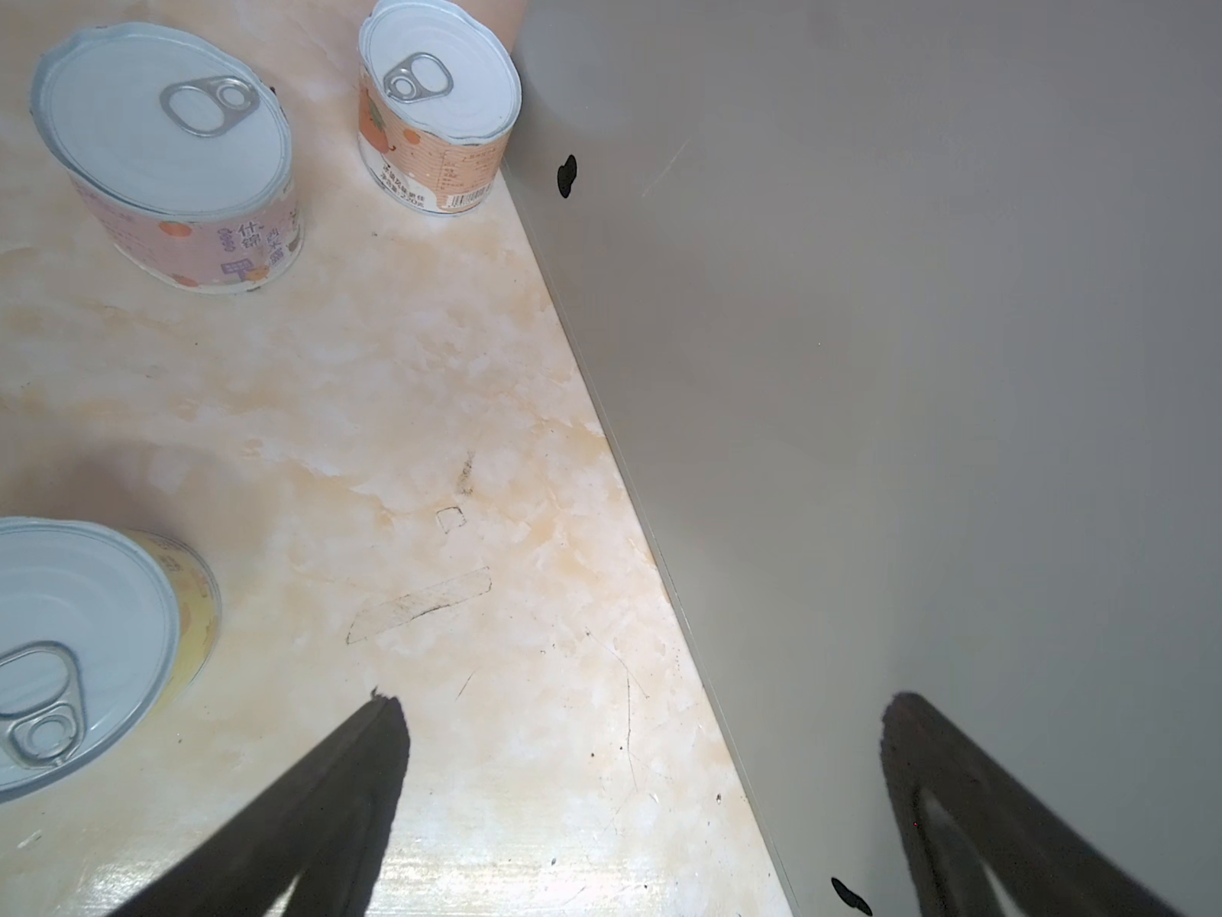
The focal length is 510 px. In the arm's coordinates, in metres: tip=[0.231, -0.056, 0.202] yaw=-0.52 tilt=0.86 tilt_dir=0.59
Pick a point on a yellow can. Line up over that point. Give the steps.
Yellow can: pixel (49, 643)
Spot straight below the gripper: (457, 643)
Gap right in the image ≈ -0.126 m
Gap up in the image ≈ 0.009 m
Image right, in the arm's axes = (cos(yaw), sin(yaw)) = (cos(-0.52), sin(-0.52)) = (0.868, -0.497)
Image up, in the arm's axes = (-sin(yaw), cos(yaw)) = (0.497, 0.868)
Move = gap right × image right + gap up × image up = -0.126 × (0.868, -0.497) + 0.009 × (0.497, 0.868) = (-0.105, 0.070) m
Target = tip + move = (0.231, -0.056) + (-0.105, 0.070) = (0.126, 0.014) m
Length of the move = √((-0.105)² + 0.070²) = 0.126 m
Lined up to begin with (within 0.02 m)? 0.126 ≥ 0.02, so no
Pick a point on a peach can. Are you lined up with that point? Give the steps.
Peach can: pixel (190, 231)
Spot straight below the gripper: (457, 643)
Gap right in the image ≈ -0.120 m
Gap up in the image ≈ 0.147 m
Image right, in the arm's axes = (cos(yaw), sin(yaw)) = (cos(-0.52), sin(-0.52)) = (0.868, -0.497)
Image up, in the arm's axes = (-sin(yaw), cos(yaw)) = (0.497, 0.868)
Move = gap right × image right + gap up × image up = -0.120 × (0.868, -0.497) + 0.147 × (0.497, 0.868) = (-0.031, 0.187) m
Target = tip + move = (0.231, -0.056) + (-0.031, 0.187) = (0.200, 0.131) m
Length of the move = √((-0.031)² + 0.187²) = 0.190 m
Lined up (within 0.02 m)? 0.190 ≥ 0.02, so no
